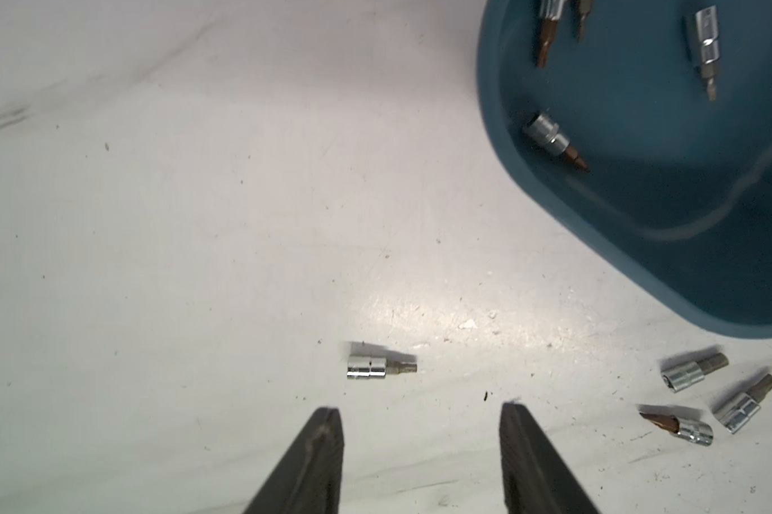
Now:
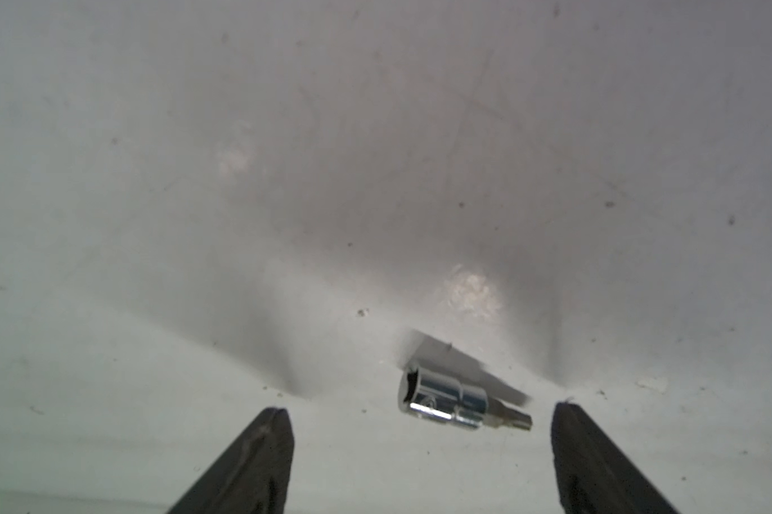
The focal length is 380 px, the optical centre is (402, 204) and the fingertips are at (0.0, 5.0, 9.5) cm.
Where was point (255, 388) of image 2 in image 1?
[291, 399]
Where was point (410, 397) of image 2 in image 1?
[347, 372]
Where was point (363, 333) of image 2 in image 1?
[324, 351]
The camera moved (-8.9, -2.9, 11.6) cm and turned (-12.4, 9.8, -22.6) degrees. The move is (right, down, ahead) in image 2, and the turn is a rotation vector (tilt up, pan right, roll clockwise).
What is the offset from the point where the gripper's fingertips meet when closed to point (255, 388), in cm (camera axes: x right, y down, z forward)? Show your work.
Same point in image 1: (291, 399)
Lens distortion: small, but non-square pixels can throw off triangulation
Estimated depth ≈ 10.7 cm
Right of the camera ≈ -4.2 cm
Down from the camera ≈ 4.9 cm
From the fingertips = (right, down, depth) - fingertips = (-4.2, 4.9, 10.7) - (0.0, 5.0, 9.5) = (-4.2, -0.1, 1.2) cm
Would the fingertips close on that exact spot? maybe
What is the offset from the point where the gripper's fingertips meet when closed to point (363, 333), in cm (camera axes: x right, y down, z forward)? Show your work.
Same point in image 1: (324, 351)
Lens distortion: small
With the camera's turn undone = (324, 351) rotated by (12.4, -9.8, 22.6) degrees = (224, 217)
Shift in x = 224 - 363 = -139 px
Pixels from centre = 224 - 402 = -178 px
Depth = (focal length * move right - pixels from centre * move ahead) / shift = (380 * (-8.9) - (-178) * 11.6) / (-139) = (-3382 - (-2064.8)) / (-139) = -1317.2 / (-139) = 9.5 cm
Right of the camera ≈ -1.0 cm
Down from the camera ≈ 3.0 cm
From the fingertips = (right, down, depth) - fingertips = (-1.0, 3.0, 9.5) - (0.0, 5.0, 9.5) = (-1.0, -2.0, 0.0) cm
Would the fingertips close on that exact spot? no
